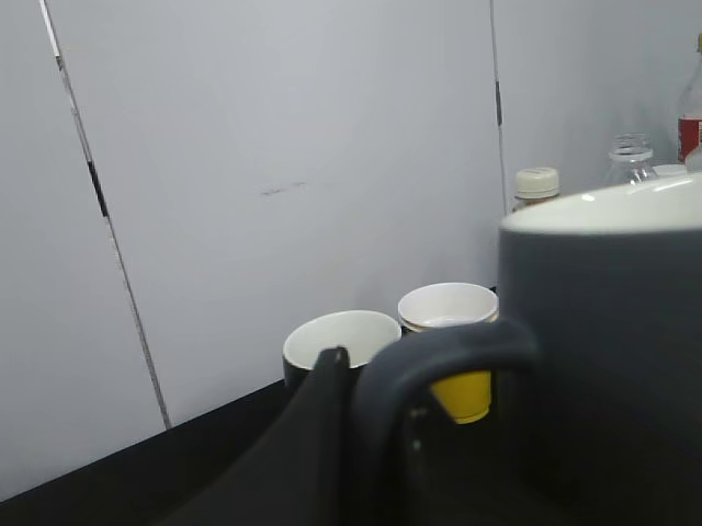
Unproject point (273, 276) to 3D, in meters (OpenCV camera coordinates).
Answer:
(-0.070, 0.030, 0.484)

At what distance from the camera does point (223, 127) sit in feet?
1.445

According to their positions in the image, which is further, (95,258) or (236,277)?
(236,277)

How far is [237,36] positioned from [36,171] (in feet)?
0.595

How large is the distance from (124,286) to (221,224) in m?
0.089

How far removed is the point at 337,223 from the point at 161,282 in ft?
0.539

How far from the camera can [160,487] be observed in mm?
385

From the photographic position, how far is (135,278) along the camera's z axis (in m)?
0.425

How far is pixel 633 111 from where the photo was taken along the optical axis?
0.695 m

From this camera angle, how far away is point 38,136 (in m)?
0.378

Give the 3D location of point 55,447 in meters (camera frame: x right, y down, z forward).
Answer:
(-0.225, 0.155, 0.414)

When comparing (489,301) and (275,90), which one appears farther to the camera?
(275,90)

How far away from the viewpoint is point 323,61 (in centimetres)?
47.4

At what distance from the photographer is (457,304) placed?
420mm

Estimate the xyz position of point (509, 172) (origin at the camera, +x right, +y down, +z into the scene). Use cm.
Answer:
(17.5, -7.9, 60.1)

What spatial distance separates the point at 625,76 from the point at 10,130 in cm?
66.1

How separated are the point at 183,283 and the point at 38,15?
0.214 metres

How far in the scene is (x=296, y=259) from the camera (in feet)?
1.614

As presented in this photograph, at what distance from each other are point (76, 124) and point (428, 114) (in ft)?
1.028

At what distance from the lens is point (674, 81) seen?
73.0 cm

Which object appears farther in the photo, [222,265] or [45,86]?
[222,265]

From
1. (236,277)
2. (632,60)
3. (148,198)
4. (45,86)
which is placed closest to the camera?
(45,86)

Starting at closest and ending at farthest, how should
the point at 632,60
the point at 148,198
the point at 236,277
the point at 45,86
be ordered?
1. the point at 45,86
2. the point at 148,198
3. the point at 236,277
4. the point at 632,60
